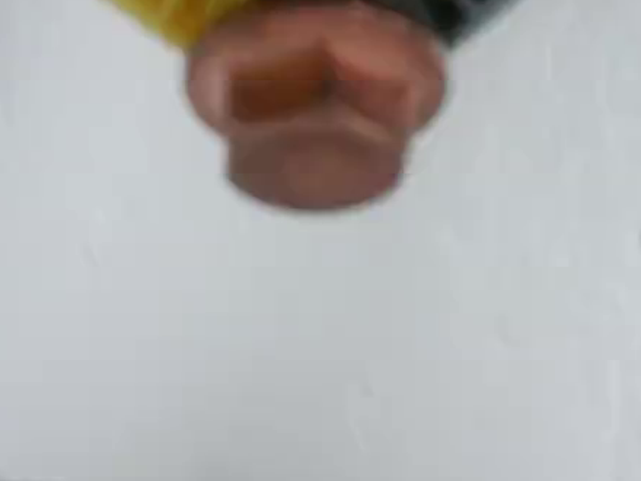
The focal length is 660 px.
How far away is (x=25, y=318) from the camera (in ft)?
0.98

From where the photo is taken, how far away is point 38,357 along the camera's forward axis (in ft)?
0.97

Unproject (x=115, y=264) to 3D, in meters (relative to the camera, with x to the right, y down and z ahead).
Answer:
(-0.094, 0.011, 0.306)

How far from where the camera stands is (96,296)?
0.30m

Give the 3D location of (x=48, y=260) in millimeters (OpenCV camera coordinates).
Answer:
(-122, 9, 302)

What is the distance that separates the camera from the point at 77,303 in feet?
0.99

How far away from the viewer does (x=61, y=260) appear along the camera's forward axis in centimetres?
30.2

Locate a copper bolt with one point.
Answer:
(316, 112)

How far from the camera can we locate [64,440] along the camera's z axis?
0.29 m

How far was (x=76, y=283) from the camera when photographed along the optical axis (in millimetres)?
303

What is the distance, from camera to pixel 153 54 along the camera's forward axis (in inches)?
12.24
